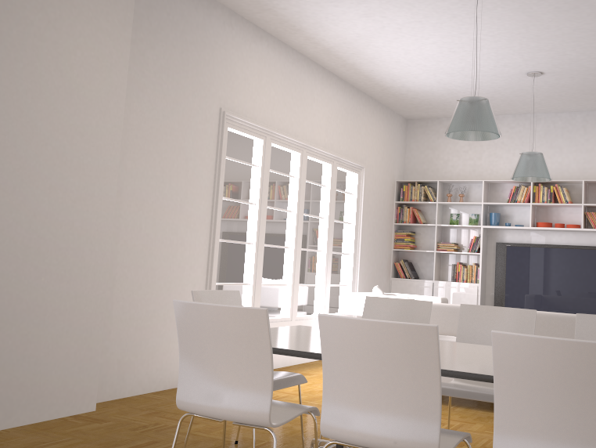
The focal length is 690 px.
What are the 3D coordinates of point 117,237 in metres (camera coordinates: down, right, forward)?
(0.10, -1.38, 5.38)

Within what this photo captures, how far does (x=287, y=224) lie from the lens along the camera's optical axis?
7.74 meters

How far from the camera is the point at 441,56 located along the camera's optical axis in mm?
7561

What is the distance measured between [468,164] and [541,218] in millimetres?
1352

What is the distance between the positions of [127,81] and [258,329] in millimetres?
3242

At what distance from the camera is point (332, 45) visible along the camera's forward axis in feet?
24.4

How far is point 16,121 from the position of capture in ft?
14.2

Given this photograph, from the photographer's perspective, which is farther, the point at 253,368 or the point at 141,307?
the point at 141,307

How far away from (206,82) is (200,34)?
0.43 m

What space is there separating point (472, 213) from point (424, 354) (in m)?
7.95

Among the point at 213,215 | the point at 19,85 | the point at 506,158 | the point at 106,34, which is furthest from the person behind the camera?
the point at 506,158

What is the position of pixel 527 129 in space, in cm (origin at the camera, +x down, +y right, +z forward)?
(-136, 333, 990)

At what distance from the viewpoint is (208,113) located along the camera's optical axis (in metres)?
6.33

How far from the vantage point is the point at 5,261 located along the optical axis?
431 cm

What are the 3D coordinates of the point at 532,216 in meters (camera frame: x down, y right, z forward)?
(-0.10, 3.23, 9.47)

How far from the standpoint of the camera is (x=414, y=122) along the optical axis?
35.3ft

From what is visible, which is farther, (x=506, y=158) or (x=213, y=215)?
(x=506, y=158)

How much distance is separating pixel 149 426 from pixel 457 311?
2749mm

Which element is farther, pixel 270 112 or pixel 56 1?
pixel 270 112

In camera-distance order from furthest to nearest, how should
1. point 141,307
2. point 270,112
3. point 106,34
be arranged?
point 270,112
point 141,307
point 106,34

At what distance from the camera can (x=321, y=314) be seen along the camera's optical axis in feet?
8.70

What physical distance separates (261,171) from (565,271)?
4710mm

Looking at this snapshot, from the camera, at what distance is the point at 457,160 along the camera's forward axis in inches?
409
